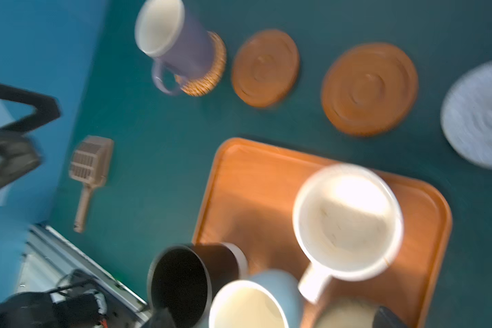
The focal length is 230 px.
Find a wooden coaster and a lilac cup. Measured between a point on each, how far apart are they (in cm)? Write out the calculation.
Wooden coaster: pixel (371, 79), depth: about 29.0 cm
Lilac cup: pixel (172, 37), depth: about 31.4 cm
Gap across the image: about 26.7 cm
Depth gap = 31.4 - 29.0 = 2.4 cm
Distance = sqrt(gap across the image^2 + depth gap^2) = sqrt(26.7^2 + 2.4^2) = 26.8 cm
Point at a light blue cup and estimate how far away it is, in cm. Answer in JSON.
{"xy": [256, 308], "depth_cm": 29.0}
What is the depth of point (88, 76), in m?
0.551
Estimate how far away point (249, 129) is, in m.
0.360
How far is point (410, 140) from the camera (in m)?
0.272
